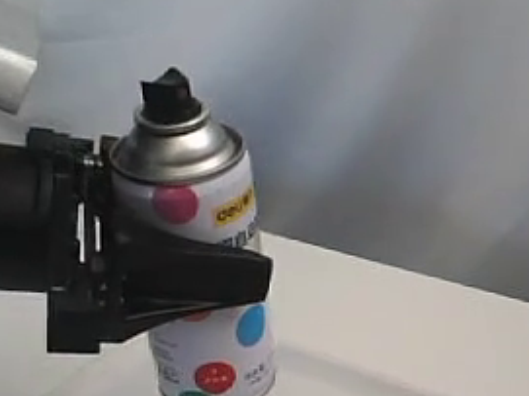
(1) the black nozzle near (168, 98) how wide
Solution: It measures about 0.021 meters.
